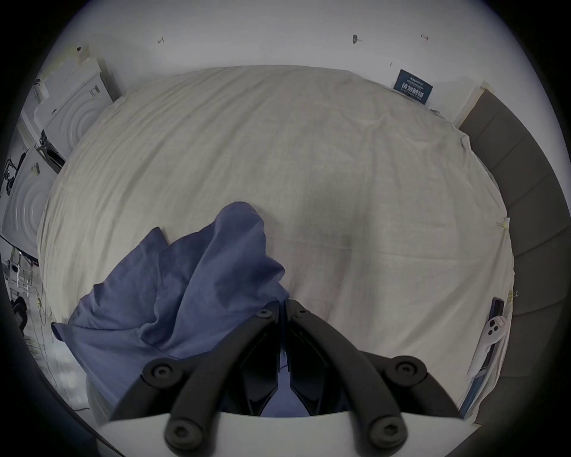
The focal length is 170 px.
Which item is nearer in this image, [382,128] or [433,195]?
[433,195]

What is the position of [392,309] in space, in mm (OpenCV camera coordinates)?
(132, 100, 166)

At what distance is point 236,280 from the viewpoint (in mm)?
151

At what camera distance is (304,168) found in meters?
0.23

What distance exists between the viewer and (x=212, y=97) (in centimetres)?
33.1

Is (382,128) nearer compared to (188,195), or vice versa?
(188,195)

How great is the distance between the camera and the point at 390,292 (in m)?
0.17

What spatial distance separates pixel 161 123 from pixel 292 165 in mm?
363

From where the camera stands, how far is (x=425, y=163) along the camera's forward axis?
0.26m

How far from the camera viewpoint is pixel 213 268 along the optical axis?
0.506ft

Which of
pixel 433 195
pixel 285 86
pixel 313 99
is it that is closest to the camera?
pixel 433 195

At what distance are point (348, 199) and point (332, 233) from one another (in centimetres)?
5.5

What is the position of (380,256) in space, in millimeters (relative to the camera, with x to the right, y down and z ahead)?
(119, 35, 190)

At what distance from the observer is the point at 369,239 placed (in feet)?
0.65

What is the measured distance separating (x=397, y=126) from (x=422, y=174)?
0.512 ft

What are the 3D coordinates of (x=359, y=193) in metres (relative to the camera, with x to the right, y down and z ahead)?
(0.105, -0.050, 0.222)

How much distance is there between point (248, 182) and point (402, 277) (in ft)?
0.79

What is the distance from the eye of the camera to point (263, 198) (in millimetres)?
215

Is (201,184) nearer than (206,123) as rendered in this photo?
Yes

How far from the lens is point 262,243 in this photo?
17.0cm

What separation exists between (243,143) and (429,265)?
0.34 meters

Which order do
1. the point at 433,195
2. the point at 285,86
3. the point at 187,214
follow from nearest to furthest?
the point at 187,214
the point at 433,195
the point at 285,86

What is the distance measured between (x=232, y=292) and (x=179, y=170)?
0.706ft
